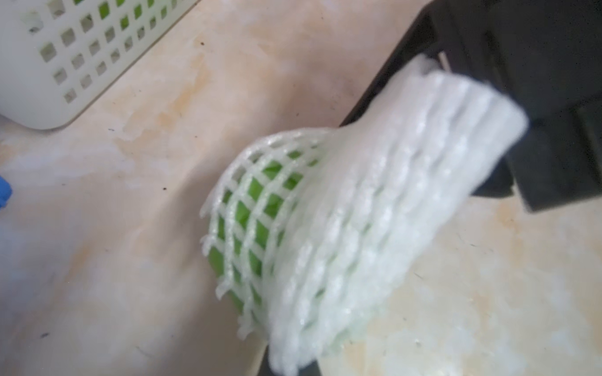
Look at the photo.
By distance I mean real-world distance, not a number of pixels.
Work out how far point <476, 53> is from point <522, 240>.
Approximately 11.8 centimeters.

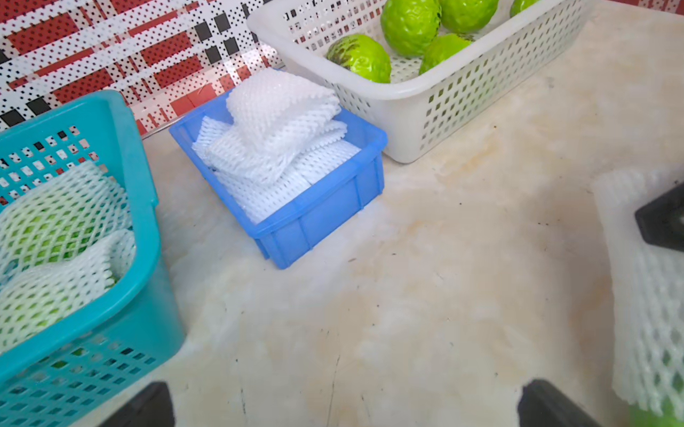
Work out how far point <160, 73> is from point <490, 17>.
Approximately 45.2 centimeters.

